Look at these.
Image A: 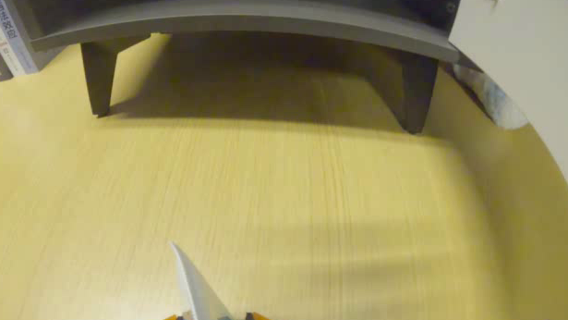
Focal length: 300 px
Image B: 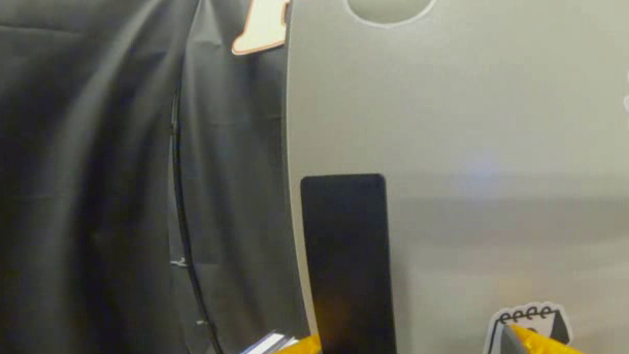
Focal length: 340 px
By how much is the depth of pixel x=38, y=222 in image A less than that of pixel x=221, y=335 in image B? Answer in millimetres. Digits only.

608

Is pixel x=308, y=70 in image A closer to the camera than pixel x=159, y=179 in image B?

Yes

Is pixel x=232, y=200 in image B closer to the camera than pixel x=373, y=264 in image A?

No

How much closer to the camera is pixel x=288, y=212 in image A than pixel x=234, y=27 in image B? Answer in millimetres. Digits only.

590

